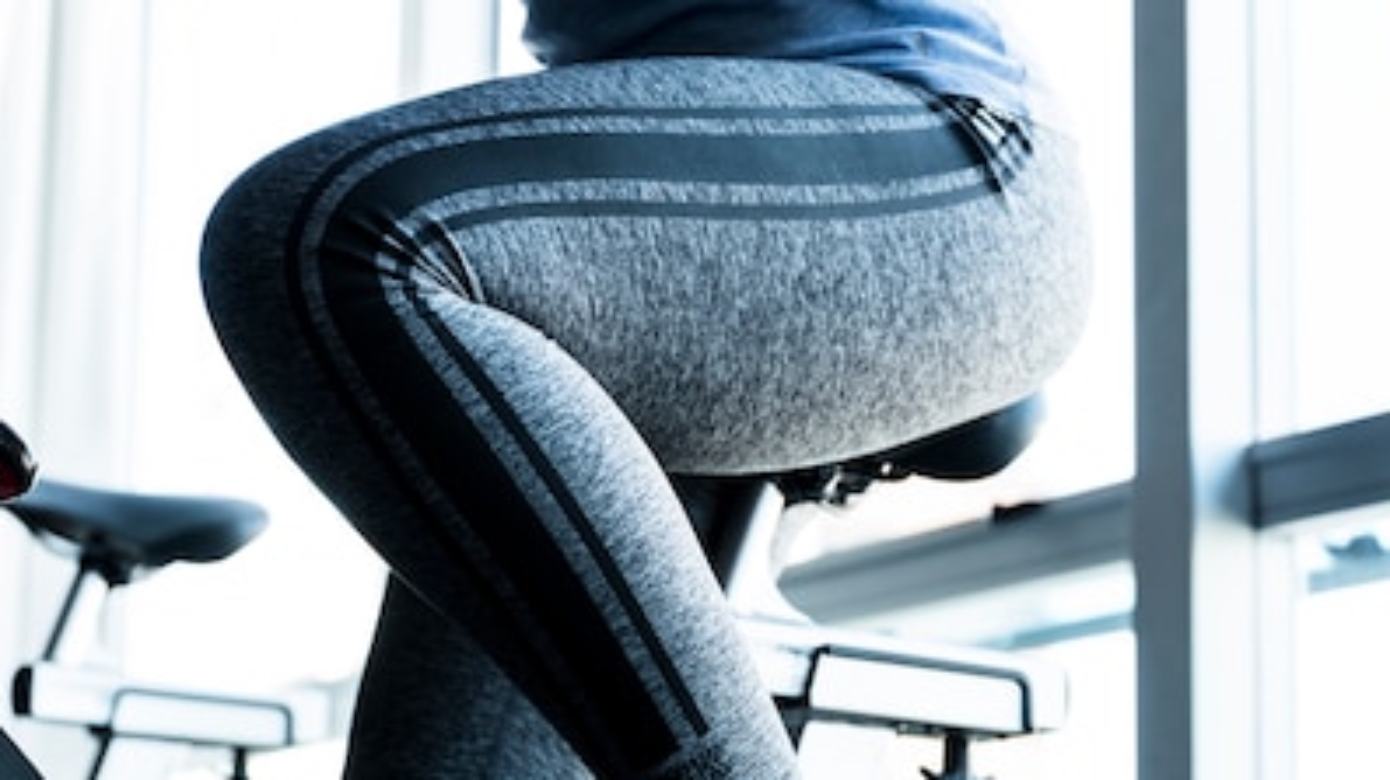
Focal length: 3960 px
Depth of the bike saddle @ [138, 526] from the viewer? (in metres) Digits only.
3.41
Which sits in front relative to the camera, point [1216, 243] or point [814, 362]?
point [814, 362]
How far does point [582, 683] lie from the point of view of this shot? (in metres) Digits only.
2.15
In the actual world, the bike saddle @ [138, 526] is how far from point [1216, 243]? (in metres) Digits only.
1.03
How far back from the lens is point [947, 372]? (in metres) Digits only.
2.34
